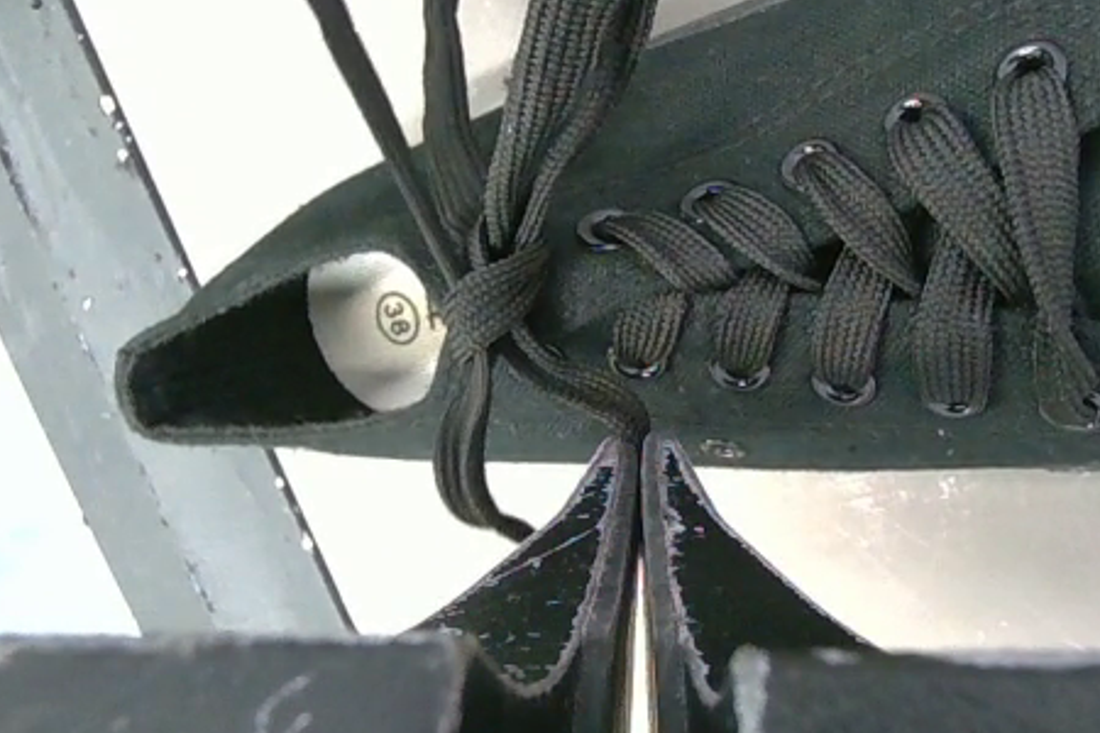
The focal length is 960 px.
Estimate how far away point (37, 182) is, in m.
0.317
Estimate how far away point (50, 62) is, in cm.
29.9
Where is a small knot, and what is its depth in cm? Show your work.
Pixel: (495, 296)
Edge pixels: (447, 352), (536, 245)
Span in pixels = sqrt((536 - 447)**2 + (352 - 245)**2) = 139 px
Actual span ~ 2.1 cm
Distance = focal length * actual span / span in pixels = 960 * 2.1 / 139 = 14.5 cm
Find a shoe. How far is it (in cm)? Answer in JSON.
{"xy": [1064, 182], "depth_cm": 12.2}
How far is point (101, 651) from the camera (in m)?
0.035
